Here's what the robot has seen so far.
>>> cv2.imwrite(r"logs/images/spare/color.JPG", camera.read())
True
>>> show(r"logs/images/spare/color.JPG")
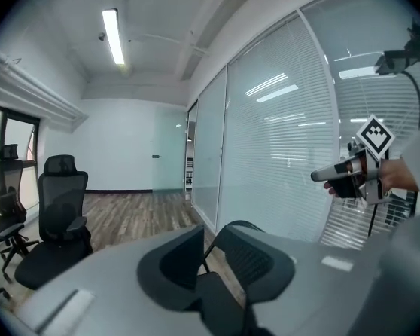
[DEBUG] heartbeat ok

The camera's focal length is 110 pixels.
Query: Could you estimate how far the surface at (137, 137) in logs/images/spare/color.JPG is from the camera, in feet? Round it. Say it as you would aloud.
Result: seven feet
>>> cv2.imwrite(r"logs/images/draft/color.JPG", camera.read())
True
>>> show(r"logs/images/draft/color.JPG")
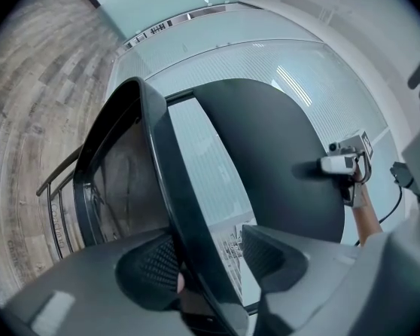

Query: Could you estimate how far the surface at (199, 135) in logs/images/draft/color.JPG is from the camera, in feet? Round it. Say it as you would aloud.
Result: two feet
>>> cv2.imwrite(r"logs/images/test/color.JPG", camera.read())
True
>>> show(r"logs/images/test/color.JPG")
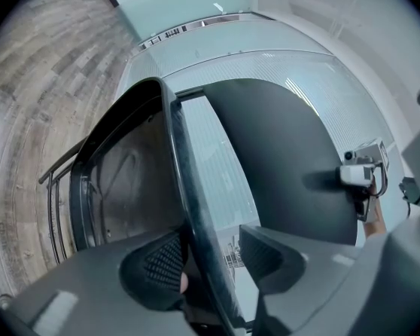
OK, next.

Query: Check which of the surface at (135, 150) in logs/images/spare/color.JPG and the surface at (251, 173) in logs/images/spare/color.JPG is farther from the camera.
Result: the surface at (135, 150) in logs/images/spare/color.JPG
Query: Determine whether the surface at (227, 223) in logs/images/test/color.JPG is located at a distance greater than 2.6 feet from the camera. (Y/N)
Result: N
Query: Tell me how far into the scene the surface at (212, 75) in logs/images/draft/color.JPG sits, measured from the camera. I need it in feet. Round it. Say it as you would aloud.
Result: two feet
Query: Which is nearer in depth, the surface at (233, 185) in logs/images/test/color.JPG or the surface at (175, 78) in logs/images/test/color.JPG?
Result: the surface at (233, 185) in logs/images/test/color.JPG
